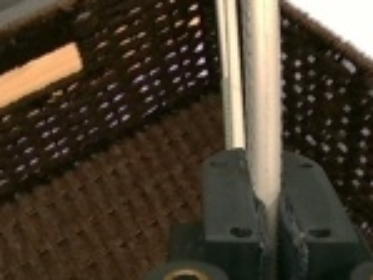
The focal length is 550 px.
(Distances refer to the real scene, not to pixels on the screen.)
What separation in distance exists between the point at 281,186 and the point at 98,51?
27.0 cm

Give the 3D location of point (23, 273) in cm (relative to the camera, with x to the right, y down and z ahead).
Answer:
(-10.0, 8.2, 33.2)

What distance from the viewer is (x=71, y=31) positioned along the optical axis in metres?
0.327

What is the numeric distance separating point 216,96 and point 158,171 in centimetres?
8.0

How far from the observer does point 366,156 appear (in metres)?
0.279

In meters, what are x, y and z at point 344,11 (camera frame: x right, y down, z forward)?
(0.135, -0.110, 0.464)

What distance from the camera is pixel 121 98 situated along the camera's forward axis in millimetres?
381

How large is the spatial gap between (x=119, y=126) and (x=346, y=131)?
17.1cm

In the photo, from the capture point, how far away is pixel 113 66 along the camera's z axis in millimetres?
361

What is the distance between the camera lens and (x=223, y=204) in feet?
0.288

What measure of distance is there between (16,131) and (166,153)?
0.330 ft

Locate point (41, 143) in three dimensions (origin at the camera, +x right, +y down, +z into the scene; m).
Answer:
(-0.096, 0.003, 0.364)

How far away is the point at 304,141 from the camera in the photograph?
0.332 metres

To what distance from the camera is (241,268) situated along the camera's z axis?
7.8 centimetres

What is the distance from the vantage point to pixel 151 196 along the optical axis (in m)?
0.358

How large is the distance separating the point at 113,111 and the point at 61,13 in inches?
3.45

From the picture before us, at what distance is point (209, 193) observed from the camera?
91 millimetres

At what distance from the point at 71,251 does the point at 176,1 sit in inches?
6.80
